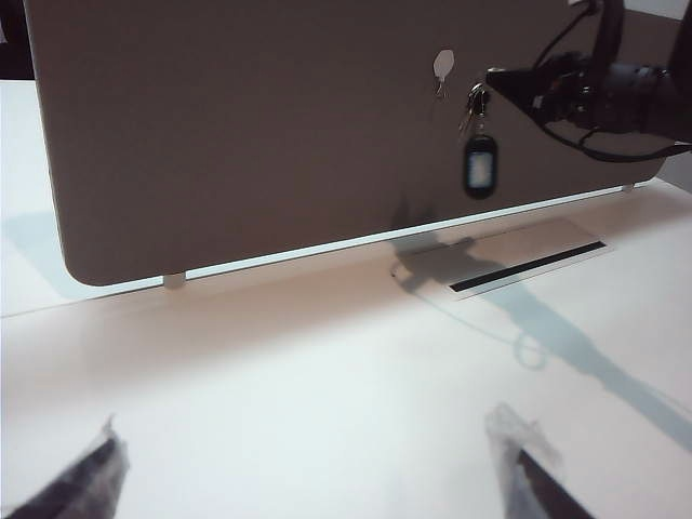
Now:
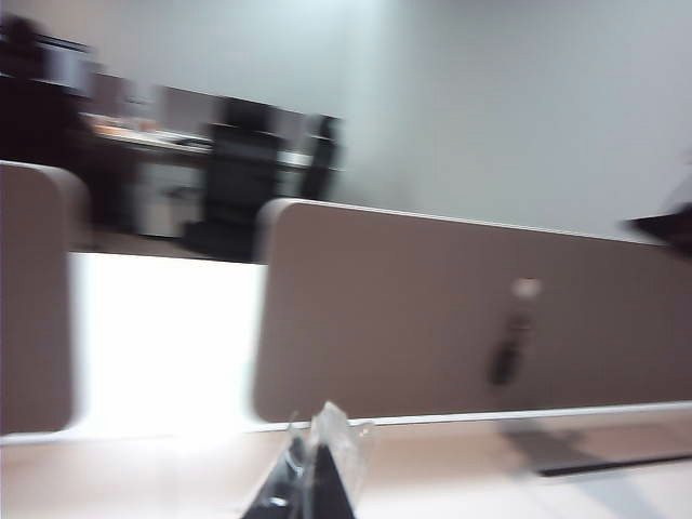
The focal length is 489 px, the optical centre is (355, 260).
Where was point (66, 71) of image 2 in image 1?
out of view
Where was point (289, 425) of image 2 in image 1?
[134, 284]
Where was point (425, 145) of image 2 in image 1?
out of view
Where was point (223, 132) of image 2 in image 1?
out of view
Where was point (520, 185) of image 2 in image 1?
out of view
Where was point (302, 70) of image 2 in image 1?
out of view
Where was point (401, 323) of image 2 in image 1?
[272, 126]
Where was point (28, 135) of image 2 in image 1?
out of view
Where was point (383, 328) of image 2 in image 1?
[247, 134]
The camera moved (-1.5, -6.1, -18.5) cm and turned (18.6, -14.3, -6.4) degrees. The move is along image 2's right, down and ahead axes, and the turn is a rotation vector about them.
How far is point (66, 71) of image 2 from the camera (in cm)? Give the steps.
Same point in image 1: out of view, so can't triangulate
Depth ≈ 292.0 cm
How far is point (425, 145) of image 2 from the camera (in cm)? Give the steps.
Same point in image 1: out of view, so can't triangulate
Depth ≈ 279.9 cm
